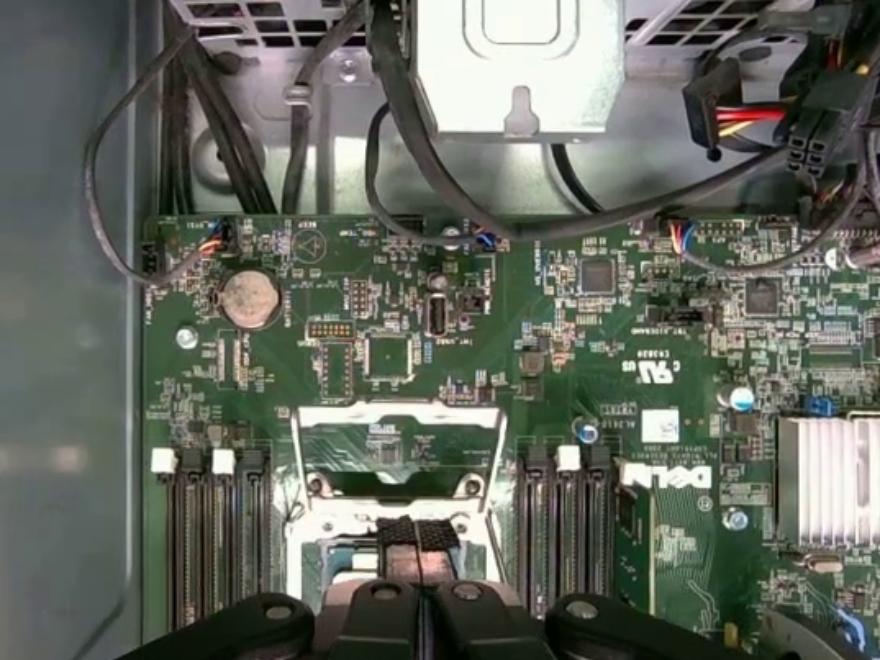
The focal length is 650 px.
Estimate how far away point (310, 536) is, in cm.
22.7
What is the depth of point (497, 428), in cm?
22.7
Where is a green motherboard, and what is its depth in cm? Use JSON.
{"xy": [597, 392], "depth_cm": 22.9}
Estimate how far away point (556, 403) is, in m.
0.229
